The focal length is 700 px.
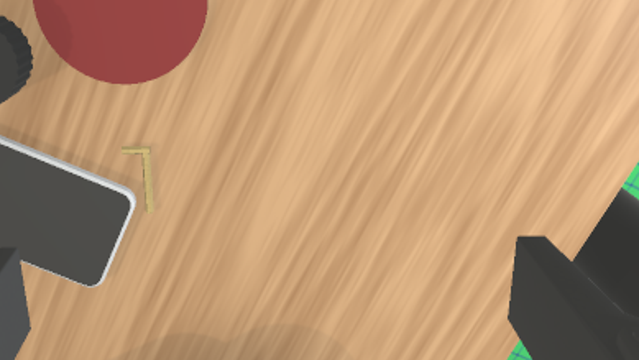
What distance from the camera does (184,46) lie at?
14.73 inches

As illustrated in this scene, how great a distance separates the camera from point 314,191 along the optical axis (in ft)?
1.357

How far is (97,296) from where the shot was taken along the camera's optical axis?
42.7cm

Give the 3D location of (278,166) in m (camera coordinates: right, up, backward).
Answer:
(-0.024, 0.008, -0.407)

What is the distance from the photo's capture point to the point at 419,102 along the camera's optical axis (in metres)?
0.400

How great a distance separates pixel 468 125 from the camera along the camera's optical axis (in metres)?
0.407

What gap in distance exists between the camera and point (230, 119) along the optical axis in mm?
394

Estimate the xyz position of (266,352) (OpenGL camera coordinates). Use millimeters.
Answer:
(-34, -110, -450)

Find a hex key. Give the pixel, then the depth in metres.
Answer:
(145,173), 0.397 metres

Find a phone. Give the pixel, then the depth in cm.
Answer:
[2, 194], 39.1 cm

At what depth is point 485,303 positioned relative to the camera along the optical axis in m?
0.448

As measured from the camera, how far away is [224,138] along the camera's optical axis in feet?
1.307
